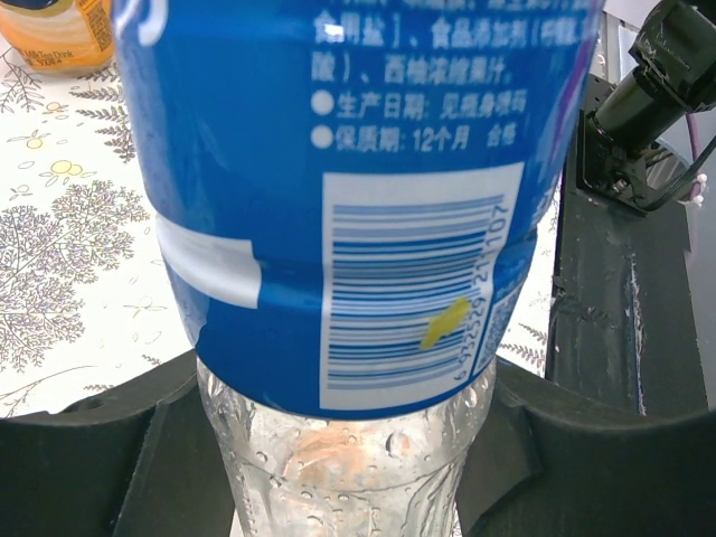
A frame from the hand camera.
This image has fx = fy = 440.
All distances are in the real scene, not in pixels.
The distance separating point (153, 403) and point (215, 519) is roughly 4.0 centimetres.
Seen from the camera, point (256, 448) lies at a depth of 7.3 centimetres.
The distance from the camera to point (153, 403) is 7.6 centimetres.
Out of point (263, 431) and point (60, 241), closest to the camera is point (263, 431).
